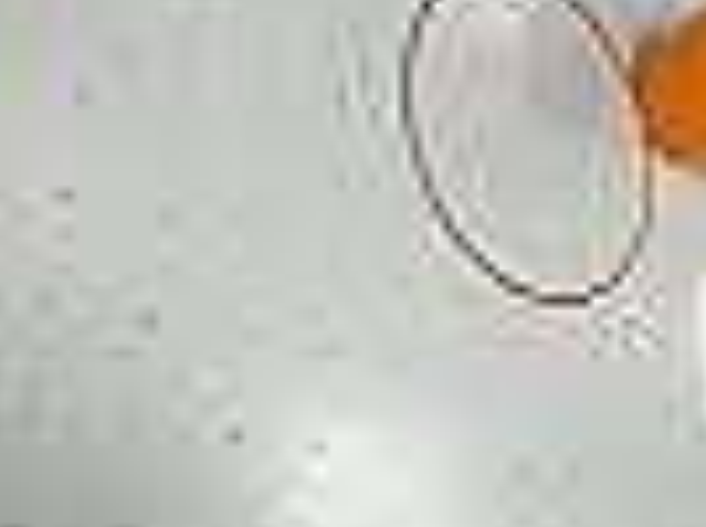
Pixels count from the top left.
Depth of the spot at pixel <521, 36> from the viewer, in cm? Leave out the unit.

34.7

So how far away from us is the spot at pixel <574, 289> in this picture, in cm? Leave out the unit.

34.0

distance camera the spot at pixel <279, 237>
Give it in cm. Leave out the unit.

27.6

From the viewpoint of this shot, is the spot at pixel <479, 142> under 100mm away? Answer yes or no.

No.

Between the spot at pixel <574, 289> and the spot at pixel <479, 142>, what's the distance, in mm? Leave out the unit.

64

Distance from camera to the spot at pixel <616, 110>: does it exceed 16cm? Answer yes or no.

Yes.

